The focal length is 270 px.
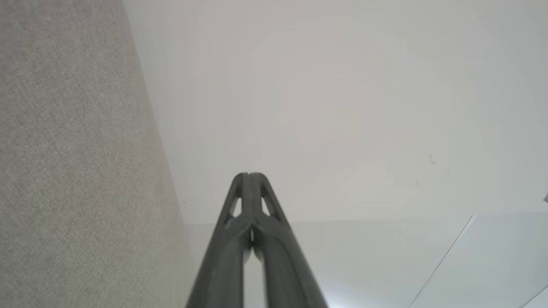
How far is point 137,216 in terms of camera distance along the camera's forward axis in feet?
1.064

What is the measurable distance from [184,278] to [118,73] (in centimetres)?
43.5

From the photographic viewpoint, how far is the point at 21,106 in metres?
0.156

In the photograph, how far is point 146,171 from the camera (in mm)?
355

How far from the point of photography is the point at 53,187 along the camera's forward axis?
0.183 meters

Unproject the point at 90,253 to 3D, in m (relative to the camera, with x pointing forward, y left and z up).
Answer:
(0.227, 0.161, -0.088)

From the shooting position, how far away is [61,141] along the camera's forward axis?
0.191 m

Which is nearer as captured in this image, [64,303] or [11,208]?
[11,208]

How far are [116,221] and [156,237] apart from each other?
0.129 metres

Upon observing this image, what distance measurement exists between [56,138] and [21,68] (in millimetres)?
54

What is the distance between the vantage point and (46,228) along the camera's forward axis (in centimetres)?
17.7

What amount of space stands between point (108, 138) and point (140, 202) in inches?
4.21

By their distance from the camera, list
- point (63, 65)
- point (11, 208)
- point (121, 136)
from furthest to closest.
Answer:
point (121, 136), point (63, 65), point (11, 208)

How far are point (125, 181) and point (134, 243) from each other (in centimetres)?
7.8

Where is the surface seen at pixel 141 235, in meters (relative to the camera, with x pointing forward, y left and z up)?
(0.334, 0.167, -0.104)

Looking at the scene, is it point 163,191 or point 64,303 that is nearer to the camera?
point 64,303

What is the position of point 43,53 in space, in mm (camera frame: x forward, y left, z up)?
(174, 165, 72)

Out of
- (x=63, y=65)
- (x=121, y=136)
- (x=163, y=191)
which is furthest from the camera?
(x=163, y=191)

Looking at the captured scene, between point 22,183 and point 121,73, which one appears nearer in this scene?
point 22,183

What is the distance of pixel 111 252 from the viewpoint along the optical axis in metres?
0.263

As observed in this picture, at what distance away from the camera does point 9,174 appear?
0.483ft

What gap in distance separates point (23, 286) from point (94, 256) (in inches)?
2.95

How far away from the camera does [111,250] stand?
0.261 m
